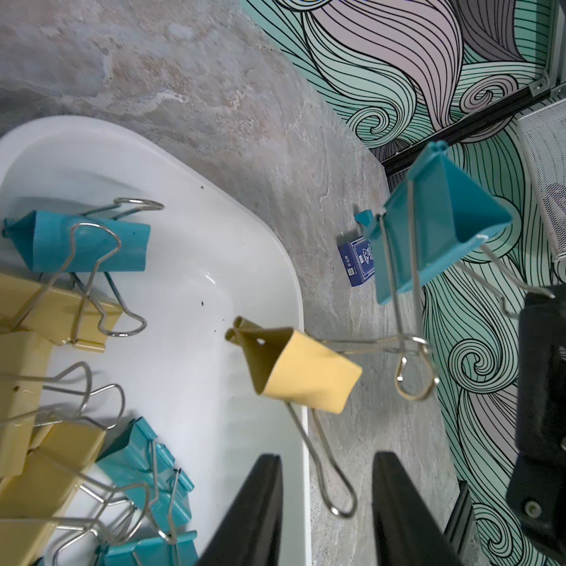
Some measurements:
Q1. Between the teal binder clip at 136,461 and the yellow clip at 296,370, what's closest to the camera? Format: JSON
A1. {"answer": "yellow clip"}

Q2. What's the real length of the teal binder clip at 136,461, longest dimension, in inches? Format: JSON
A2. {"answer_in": 2.2}

